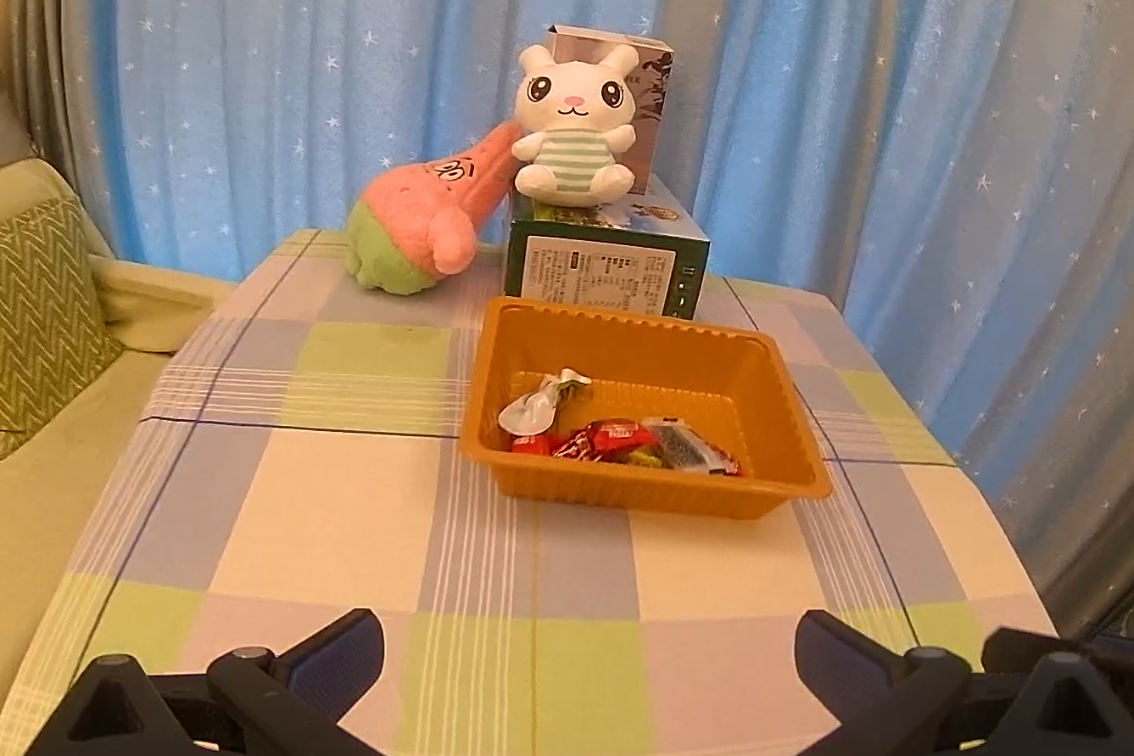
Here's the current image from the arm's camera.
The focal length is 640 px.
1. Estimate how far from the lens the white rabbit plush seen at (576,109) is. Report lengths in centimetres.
55.5
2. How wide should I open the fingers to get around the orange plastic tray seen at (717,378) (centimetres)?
27.3
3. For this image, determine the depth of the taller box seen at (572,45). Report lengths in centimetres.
57.8
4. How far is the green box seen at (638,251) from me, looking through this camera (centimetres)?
61.4
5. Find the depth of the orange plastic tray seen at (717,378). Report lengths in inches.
23.8
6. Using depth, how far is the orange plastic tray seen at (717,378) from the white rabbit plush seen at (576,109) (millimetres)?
302
